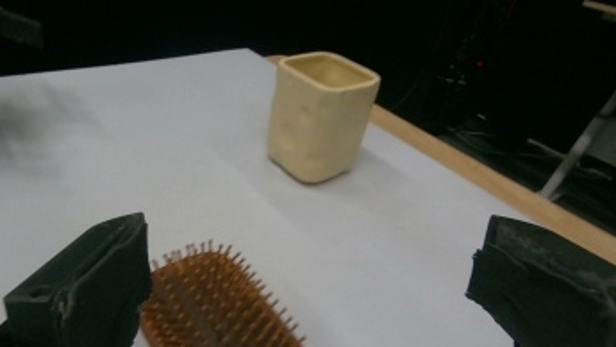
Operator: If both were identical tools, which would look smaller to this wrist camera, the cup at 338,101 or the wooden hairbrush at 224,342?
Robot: The cup.
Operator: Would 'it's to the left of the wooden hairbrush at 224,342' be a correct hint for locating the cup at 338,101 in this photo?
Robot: No.
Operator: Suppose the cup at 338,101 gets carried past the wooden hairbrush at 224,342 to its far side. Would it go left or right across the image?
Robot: Left.
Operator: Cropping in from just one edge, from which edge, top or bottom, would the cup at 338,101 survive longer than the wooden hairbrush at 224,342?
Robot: Bottom.
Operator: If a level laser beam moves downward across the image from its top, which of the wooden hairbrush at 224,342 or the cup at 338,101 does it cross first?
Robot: The cup.
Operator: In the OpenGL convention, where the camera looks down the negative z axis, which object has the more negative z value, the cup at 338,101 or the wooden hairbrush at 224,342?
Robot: The cup.
